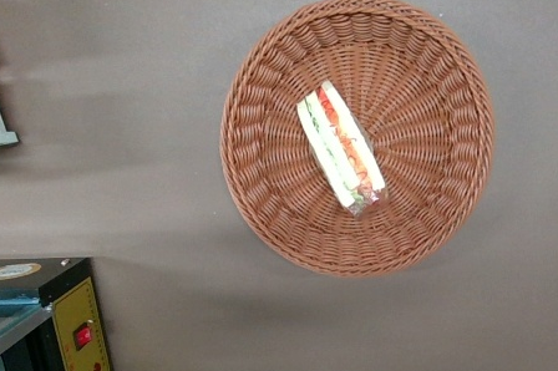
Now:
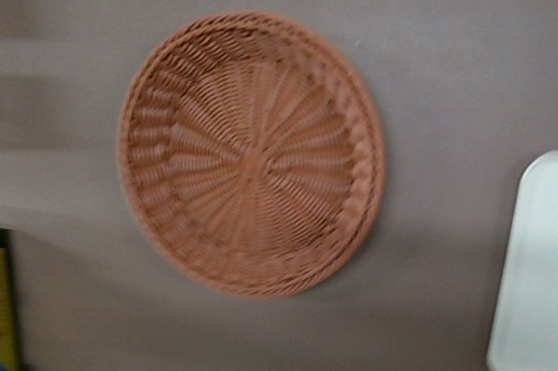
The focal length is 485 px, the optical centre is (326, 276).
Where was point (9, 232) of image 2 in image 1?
[92, 259]
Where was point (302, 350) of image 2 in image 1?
[410, 320]
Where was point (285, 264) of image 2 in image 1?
[395, 239]
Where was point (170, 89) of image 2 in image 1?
[264, 84]
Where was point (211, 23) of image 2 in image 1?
[312, 11]
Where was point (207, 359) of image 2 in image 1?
[315, 348]
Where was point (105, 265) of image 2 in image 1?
[199, 275]
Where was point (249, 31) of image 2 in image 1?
[349, 15]
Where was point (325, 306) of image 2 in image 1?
[430, 273]
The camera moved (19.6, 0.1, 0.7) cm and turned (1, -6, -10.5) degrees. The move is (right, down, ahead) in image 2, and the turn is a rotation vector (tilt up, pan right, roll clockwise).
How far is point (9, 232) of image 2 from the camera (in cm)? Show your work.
Match in image 1: (92, 259)
Lens distortion: small
Corrected for the turn = (92, 259) rotated by (-1, 6, 10.5) degrees = (158, 232)
Shift in x = 158 - 9 = 149 px
Pixels from centre = 158 - 326 = -168 px
Depth = (focal length × move right - pixels from centre × move ahead) / shift = (485 × 19.6 - (-168) × 0.7) / 149 = (9506 - (-117.6)) / 149 = 9623.6 / 149 = 64.6 cm
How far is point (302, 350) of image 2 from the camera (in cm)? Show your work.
Match in image 1: (410, 320)
Lens distortion: small
Corrected for the turn = (410, 320) rotated by (-1, 6, 10.5) degrees = (453, 349)
Shift in x = 453 - 302 = 151 px
Pixels from centre = 453 - 326 = 127 px
Depth = (focal length × move right - pixels from centre × move ahead) / shift = (485 × 19.6 - 127 × 0.7) / 151 = (9506 - 88.9) / 151 = 9417.1 / 151 = 62.4 cm
